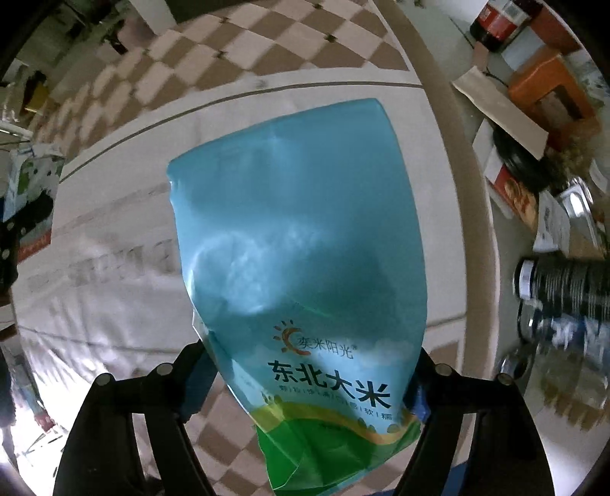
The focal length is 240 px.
Question: Which one is closer up, point (503,281) or point (216,267)? Answer in a sentence.
Answer: Of point (503,281) and point (216,267), nearest the camera position is point (216,267).

Question: Which one is closer up, point (284,356) or point (185,404)? Answer in a sentence.
Answer: Of point (284,356) and point (185,404), nearest the camera position is point (185,404).

Question: Depth estimate for point (308,268), please. (Unit: mm) Answer in a sentence.
Answer: Looking through the camera, point (308,268) is about 75 mm away.

Question: Compute the depth of point (380,418) in camera coordinates. (Unit: mm) Answer in a sentence.
Answer: The z-distance from the camera to point (380,418) is 83 mm.

Question: Q: distance between point (185,404) and point (380,418) (mm)? Answer in a sentence.
Answer: Taking depth into account, point (185,404) and point (380,418) are 81 mm apart.

Question: Point (403,300) is how far from the camera (mm)? Answer in a sentence.
Answer: The z-distance from the camera to point (403,300) is 72 mm.

Question: In three-dimensional space, how far apart are point (503,281) and point (403,300) (mm)? Answer in a sentence.
Answer: Measured in 3D, the distance from point (503,281) to point (403,300) is 205 mm.

